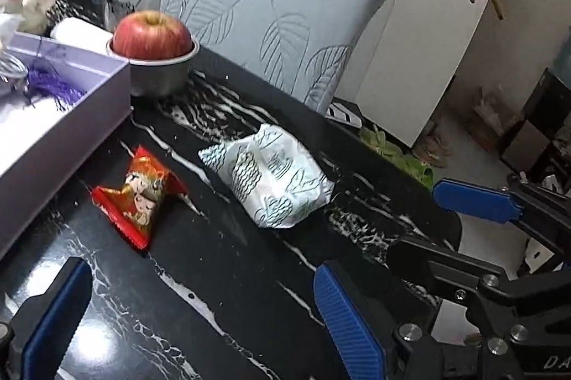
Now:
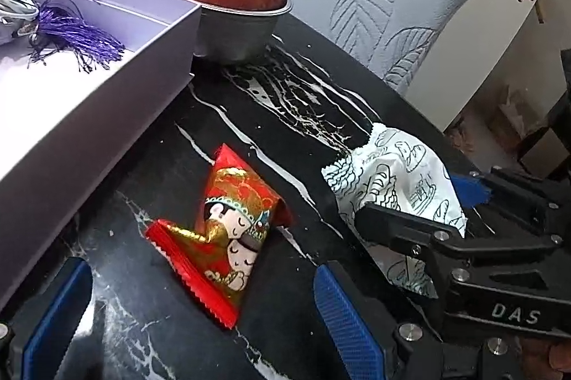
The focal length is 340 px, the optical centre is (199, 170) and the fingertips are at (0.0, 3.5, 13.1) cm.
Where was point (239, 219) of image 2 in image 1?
[141, 182]
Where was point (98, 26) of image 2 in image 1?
[68, 80]
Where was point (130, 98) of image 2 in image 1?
[86, 125]
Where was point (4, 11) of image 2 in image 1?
[4, 72]
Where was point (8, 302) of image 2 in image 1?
[14, 244]
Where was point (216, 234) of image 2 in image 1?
[127, 190]
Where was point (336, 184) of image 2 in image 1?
[209, 160]
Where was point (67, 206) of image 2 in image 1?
[49, 190]
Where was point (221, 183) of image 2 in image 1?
[135, 165]
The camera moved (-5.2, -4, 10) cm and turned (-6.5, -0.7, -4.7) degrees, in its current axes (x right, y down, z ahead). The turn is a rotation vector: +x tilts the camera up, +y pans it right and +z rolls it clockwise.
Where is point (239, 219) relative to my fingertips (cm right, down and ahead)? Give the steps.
Match in image 1: (141, 182)
Lens distortion: small
With the camera's turn undone = (141, 182) rotated by (6.5, 0.7, 4.7) degrees = (146, 139)
Parallax in x = 146 - 239 = -93 px
Pixels from centre = 146 - 199 = -53 px
Depth = (focal length * move right - pixels from centre * move ahead) / parallax = (340 * (-5.2) - (-53) * 10) / (-93) = (-1768 - (-530)) / (-93) = -1238 / (-93) = 13.3 cm
Right of the camera = (x - centre x) * depth / focal length = (239 - 199) * 13.3 / 340 = 1.6 cm
Down from the camera = (y - centre y) * depth / focal length = (219 - 170) * 13.3 / 340 = 1.9 cm
Offset = (right, down, depth) - fingertips = (1.6, 1.9, 13.3) - (0.0, 3.5, 13.1) = (1.6, -1.6, 0.2) cm
Would the fingertips close on that exact spot? maybe
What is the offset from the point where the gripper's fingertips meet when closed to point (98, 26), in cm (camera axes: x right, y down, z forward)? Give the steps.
Match in image 1: (68, 80)
Lens distortion: too large to triangulate
Depth ≈ 22.9 cm
Right of the camera ≈ -7.6 cm
Down from the camera ≈ -10.7 cm
Offset = (right, down, depth) - fingertips = (-7.6, -10.7, 22.9) - (0.0, 3.5, 13.1) = (-7.6, -14.2, 9.8) cm
Would the fingertips close on that exact spot? no
